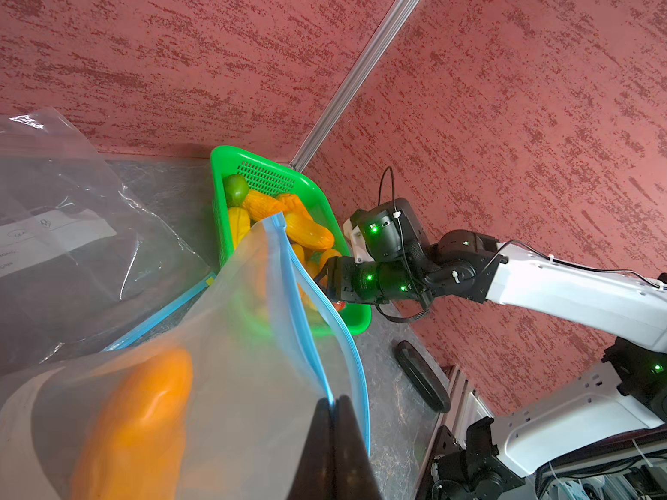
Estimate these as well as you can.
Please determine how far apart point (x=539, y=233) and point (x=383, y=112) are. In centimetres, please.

46.6 centimetres

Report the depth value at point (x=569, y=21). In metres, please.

0.550 metres

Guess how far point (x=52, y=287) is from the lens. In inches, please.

13.1 inches

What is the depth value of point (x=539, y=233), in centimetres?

63.6 centimetres

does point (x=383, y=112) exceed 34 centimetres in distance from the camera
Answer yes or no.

yes

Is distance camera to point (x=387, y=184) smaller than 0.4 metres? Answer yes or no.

no

